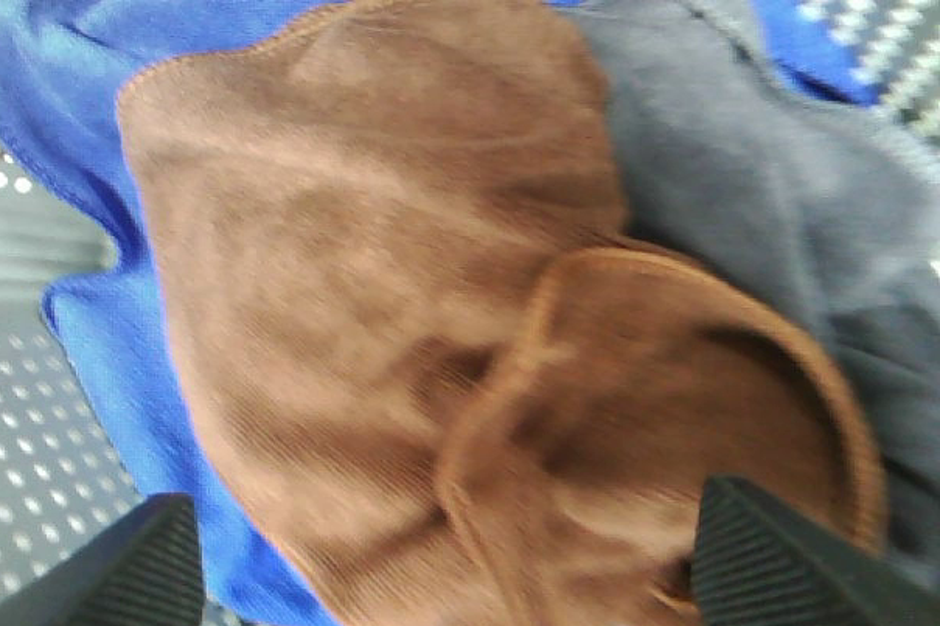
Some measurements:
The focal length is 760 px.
**Question:** Where's the brown towel at (x=367, y=358) relative to the claw, left or right?
**Answer:** Left.

**Question:** What lateral offset separates the perforated basket at (x=8, y=468) from the gripper's fingertips?
**Answer:** 13 cm left.

**Question:** In the direction the gripper is pointing, how far off is the brown towel at (x=367, y=358)?
**Answer:** 9 cm.

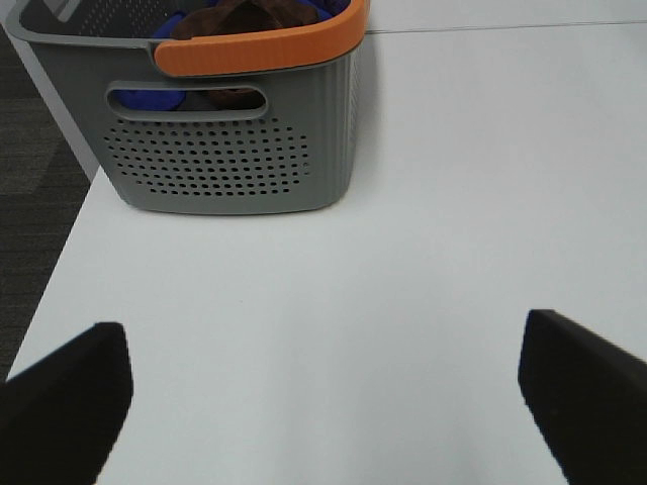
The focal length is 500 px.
**Question:** Where's the grey basket at (x=232, y=151) relative to the claw, left or right?
**Answer:** Left.

**Question:** What lateral offset separates the blue cloth at (x=147, y=98) from the gripper's fingertips?
**Answer:** 16 cm left.

**Question:** In the direction the gripper is pointing, how far off is the grey basket at (x=232, y=151)?
**Answer:** 31 cm.

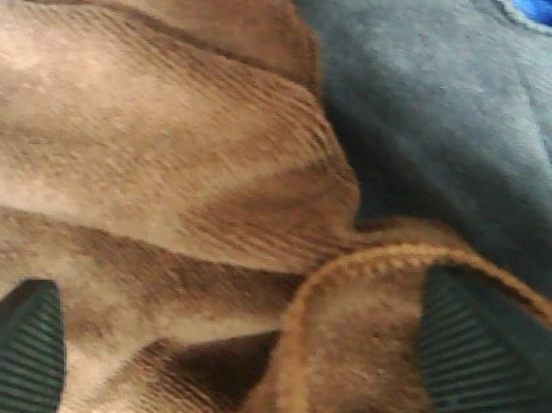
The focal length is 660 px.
**Question:** Where's the dark grey towel at (x=478, y=112) relative to the claw, left or right?
**Answer:** Right.

**Question:** What lateral offset separates the crumpled brown towel at (x=119, y=124) from the gripper's fingertips?
**Answer:** 2 cm left.

**Question:** In the direction the gripper is pointing, how far off is the dark grey towel at (x=478, y=112)?
**Answer:** 4 cm.

